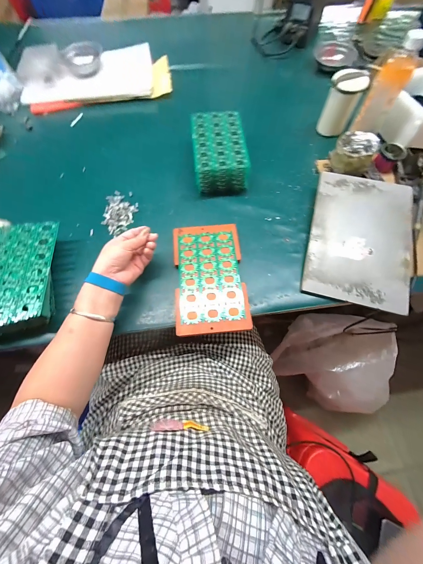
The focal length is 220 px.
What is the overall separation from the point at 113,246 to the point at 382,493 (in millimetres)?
930

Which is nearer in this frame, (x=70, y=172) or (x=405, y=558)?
(x=405, y=558)

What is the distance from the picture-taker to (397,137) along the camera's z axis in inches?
23.35

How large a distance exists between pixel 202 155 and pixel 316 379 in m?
0.783

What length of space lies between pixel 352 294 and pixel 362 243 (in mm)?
115

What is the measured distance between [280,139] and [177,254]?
1.659 feet

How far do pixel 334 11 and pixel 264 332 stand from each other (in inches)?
55.39

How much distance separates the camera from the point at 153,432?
263mm

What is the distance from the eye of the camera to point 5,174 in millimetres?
605

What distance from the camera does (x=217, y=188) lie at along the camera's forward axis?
0.561m

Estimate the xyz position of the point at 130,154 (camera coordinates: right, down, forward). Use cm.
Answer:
(-24.2, -38.2, 67.2)

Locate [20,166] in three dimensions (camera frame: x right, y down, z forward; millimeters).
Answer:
(-524, -316, 615)

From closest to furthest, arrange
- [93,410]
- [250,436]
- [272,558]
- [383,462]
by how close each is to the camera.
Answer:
1. [272,558]
2. [250,436]
3. [93,410]
4. [383,462]

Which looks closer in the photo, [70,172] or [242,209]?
[242,209]

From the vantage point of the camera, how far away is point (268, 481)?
226 millimetres

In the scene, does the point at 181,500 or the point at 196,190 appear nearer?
the point at 181,500

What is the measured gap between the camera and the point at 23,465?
0.193 m

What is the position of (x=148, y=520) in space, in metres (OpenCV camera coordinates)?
(-0.048, 0.180, 0.169)

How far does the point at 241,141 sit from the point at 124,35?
97.5 centimetres

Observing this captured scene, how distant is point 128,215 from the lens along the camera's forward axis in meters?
0.536

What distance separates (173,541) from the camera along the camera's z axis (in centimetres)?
15.5

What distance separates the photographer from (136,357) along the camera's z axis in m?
0.498

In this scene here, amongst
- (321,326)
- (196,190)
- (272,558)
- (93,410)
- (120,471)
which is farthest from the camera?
(321,326)
